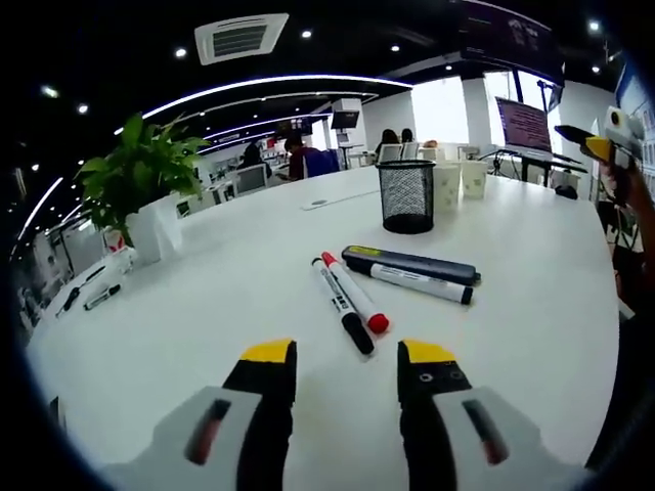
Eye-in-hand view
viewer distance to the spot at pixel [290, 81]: 362.8cm
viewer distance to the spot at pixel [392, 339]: 14.5cm
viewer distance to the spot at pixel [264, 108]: 490.0cm
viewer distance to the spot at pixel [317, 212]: 45.4cm
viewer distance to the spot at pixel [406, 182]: 26.2cm
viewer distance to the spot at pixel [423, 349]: 9.1cm
